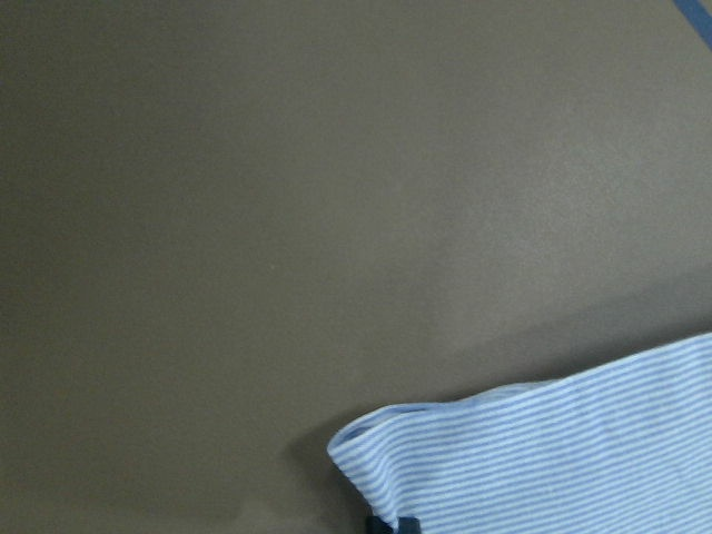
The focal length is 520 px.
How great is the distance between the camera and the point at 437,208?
0.565ft

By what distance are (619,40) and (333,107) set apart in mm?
117

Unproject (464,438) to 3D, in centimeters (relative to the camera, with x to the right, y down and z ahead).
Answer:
(3.3, 5.2, 16.0)

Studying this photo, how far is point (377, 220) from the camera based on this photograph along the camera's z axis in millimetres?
166

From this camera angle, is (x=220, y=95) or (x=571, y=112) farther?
(x=571, y=112)

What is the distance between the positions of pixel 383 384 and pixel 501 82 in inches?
4.36

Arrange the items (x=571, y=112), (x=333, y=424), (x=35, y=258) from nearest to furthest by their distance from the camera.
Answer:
(x=35, y=258), (x=333, y=424), (x=571, y=112)

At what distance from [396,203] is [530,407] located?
7.8 centimetres

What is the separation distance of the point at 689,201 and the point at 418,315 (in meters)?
0.12

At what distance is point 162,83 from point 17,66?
37 mm

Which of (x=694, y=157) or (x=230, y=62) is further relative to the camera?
(x=694, y=157)

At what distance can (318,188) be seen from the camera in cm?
16.0

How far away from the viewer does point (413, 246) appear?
0.17 m

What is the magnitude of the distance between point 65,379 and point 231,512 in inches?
2.36

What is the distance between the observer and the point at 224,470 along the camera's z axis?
15.0 centimetres

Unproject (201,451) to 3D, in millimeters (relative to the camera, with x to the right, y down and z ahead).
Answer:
(-44, 52, 149)

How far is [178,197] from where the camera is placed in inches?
5.83

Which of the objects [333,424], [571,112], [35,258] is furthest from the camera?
[571,112]

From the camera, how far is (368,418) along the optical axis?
6.15 inches

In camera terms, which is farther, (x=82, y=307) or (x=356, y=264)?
(x=356, y=264)

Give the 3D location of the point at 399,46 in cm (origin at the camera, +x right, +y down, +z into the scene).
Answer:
(1.4, -7.3, 16.9)

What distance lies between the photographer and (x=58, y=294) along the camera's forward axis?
0.14 meters

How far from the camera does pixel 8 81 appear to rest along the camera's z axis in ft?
0.45
